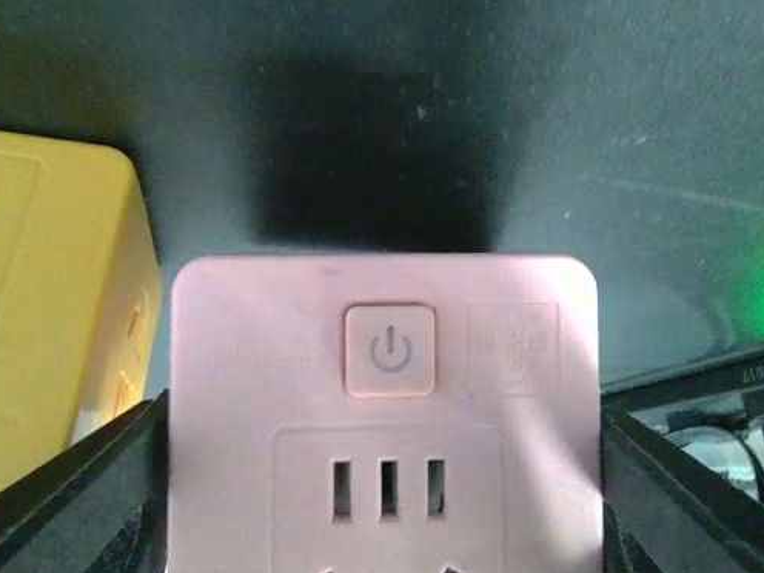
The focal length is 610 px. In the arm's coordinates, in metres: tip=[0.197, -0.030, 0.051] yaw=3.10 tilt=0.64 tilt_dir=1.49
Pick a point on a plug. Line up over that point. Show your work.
Plug: at (385, 416)
Spot straight below the gripper: (379, 433)
Gap right in the image ≈ 0.001 m
Gap up in the image ≈ 0.011 m
Image right, in the arm's axes = (cos(yaw), sin(yaw)) = (cos(3.10), sin(3.10)) = (-0.999, 0.042)
Image up, in the arm's axes = (-sin(yaw), cos(yaw)) = (-0.042, -0.999)
Move = gap right × image right + gap up × image up = 0.001 × (-0.999, 0.042) + 0.011 × (-0.042, -0.999) = (-0.001, -0.011) m
Goal = tip + move = (0.197, -0.030) + (-0.001, -0.011) = (0.196, -0.041) m
Distance to move = √((-0.001)² + (-0.011)²) = 0.011 m
Lined up before moving (within 0.02 m)? 0.011 < 0.02, so yes
